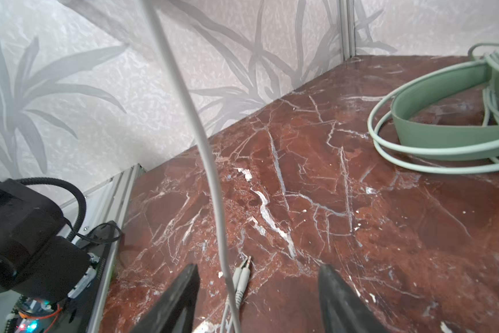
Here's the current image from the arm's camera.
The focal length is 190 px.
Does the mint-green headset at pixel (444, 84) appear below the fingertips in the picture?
No.

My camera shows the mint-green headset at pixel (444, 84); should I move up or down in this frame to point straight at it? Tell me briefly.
Up, in its own frame.

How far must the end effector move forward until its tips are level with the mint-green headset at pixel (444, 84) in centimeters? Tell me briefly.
Roughly 21.5 cm ahead of the tips.

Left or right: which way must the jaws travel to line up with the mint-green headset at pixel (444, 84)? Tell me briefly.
Right for the mint-green headset at pixel (444, 84).

